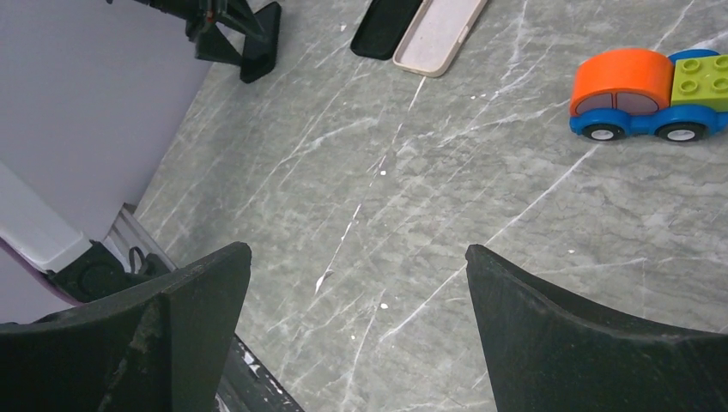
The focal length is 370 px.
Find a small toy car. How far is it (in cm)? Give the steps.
Position in the image: (646, 93)
Edge pixels: (648, 50), (648, 134)
Size in pixels = 134 − 50 = 84 px
Actual size ≈ 5.8 cm
Depth = focal length × actual size ÷ size in pixels = 370 × 5.8 ÷ 84 = 25.5 cm
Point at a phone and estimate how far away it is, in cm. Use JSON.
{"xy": [383, 34], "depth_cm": 47.8}
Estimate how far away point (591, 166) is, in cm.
29.8
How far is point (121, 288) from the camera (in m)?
0.480
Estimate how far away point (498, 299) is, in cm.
11.1
